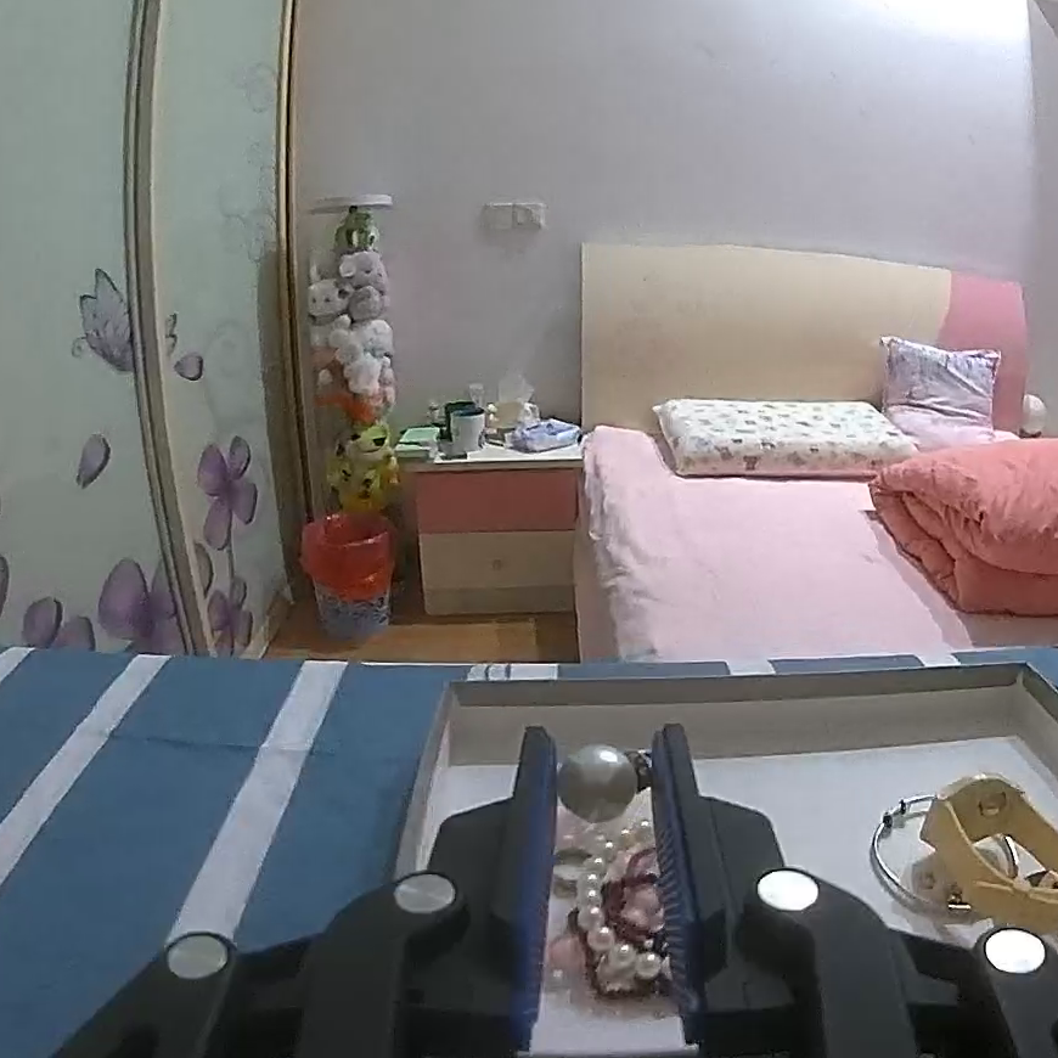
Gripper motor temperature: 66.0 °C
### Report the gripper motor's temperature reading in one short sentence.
The gripper motor temperature is 66.0 °C.

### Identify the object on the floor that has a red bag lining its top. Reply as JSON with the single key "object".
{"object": "trash can"}

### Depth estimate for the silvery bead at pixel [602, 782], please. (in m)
I'd estimate 0.12 m.

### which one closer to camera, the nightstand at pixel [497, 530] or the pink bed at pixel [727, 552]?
Looks like the pink bed.

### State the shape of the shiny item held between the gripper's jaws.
Round, like a ball

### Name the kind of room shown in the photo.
A bedroom

